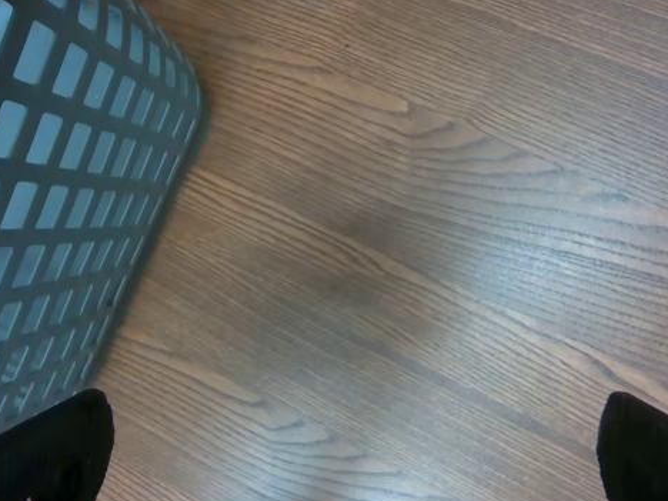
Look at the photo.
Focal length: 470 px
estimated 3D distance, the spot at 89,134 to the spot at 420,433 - 32.8 centimetres
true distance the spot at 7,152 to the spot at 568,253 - 37.2 centimetres
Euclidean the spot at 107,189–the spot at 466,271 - 27.5 centimetres
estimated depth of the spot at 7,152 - 23.0 centimetres
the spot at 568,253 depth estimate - 36.0 centimetres
